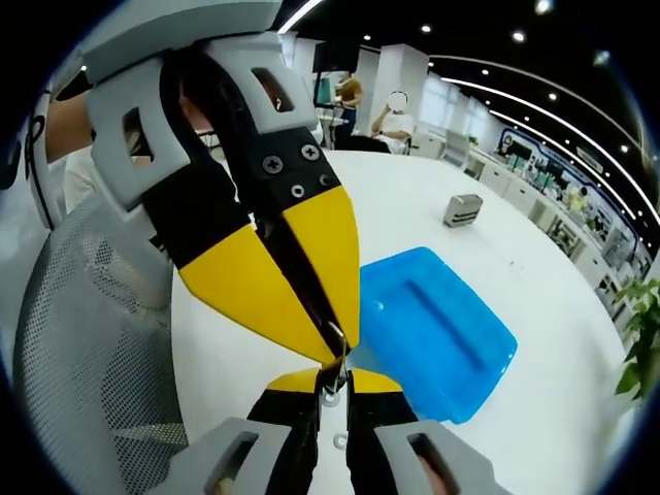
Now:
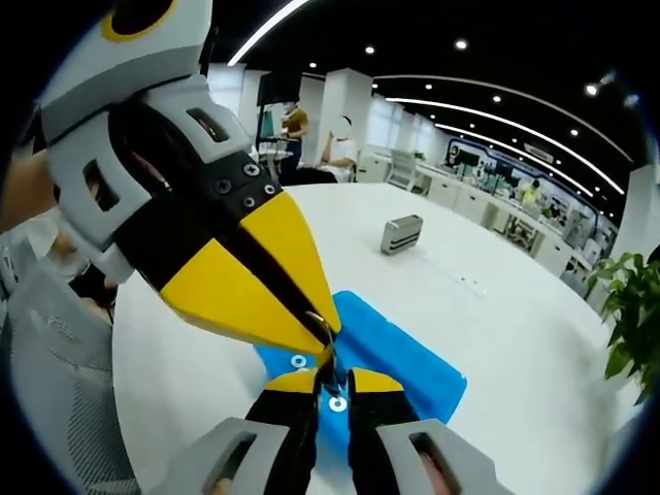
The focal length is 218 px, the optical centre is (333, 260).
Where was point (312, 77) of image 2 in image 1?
[368, 50]
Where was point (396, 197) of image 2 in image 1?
[454, 176]
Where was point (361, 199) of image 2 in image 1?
[421, 173]
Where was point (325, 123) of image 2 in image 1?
[379, 95]
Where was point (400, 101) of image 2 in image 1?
[456, 82]
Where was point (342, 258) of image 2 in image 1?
[408, 223]
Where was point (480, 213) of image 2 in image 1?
[528, 208]
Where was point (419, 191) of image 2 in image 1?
[471, 174]
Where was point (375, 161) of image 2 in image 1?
[430, 139]
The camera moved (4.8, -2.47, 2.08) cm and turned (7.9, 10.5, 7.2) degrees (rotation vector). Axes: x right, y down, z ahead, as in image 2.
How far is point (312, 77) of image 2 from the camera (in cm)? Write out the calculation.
Same point in image 1: (368, 50)
Lens distortion: too large to triangulate
Depth by eye ≈ 348.8 cm
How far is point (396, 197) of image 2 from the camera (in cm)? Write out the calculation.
Same point in image 1: (454, 176)
Lens distortion: too large to triangulate
Depth by eye ≈ 88.4 cm
